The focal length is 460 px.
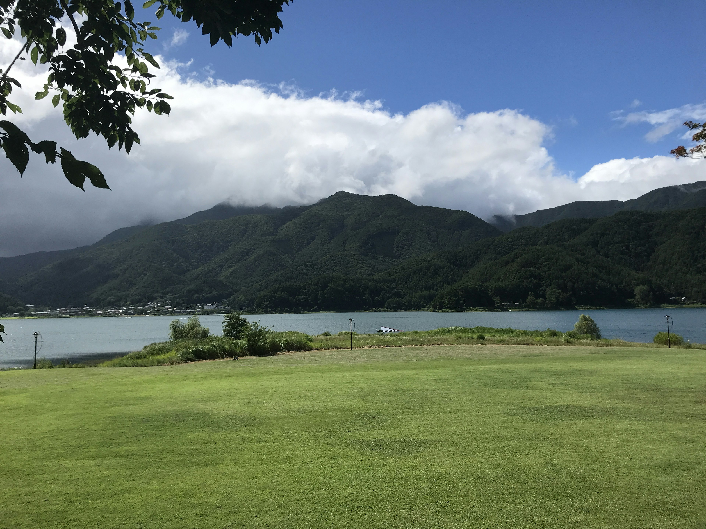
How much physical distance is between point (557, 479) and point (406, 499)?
1.55 metres

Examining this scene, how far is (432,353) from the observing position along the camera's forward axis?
20953 millimetres

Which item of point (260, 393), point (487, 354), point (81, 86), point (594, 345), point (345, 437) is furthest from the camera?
point (594, 345)

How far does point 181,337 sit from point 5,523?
107 ft

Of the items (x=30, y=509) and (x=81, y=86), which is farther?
(x=30, y=509)

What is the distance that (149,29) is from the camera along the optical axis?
306 cm

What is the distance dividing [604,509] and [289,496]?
104 inches

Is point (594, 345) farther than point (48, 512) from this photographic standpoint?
Yes

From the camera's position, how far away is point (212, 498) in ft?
13.3

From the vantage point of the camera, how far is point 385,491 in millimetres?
4184

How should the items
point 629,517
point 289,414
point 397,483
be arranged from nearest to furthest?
1. point 629,517
2. point 397,483
3. point 289,414

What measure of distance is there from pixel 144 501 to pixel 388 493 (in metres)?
2.13

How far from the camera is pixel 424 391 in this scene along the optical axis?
9.25 metres

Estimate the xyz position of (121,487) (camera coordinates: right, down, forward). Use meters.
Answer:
(-2.17, 2.09, 4.32)

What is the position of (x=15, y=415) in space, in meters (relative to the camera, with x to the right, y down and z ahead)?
(-5.41, 2.43, 7.41)

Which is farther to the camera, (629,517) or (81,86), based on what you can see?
(629,517)

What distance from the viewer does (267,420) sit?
6.88m

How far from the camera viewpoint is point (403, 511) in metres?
3.78

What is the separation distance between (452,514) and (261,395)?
592 cm

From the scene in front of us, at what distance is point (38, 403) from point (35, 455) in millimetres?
3756

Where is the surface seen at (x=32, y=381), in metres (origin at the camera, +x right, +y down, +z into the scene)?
(-8.46, 3.08, 12.20)

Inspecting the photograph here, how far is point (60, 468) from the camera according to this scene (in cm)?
486

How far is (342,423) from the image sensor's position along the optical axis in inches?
262
